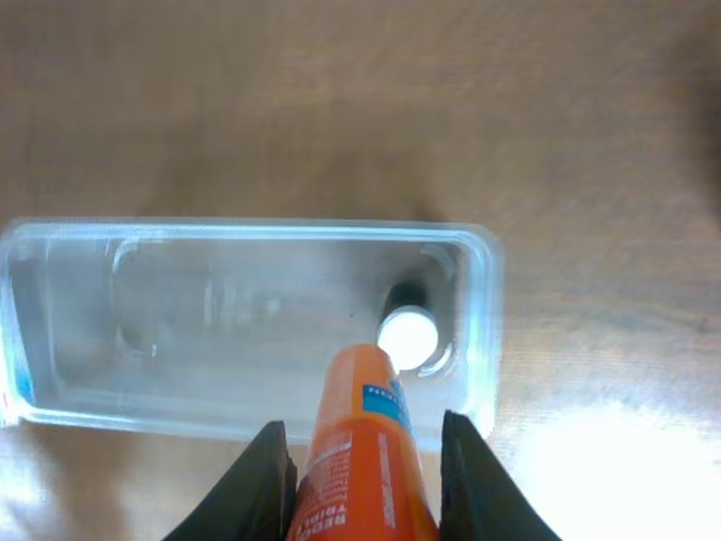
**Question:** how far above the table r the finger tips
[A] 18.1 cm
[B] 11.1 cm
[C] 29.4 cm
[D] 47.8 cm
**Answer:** C

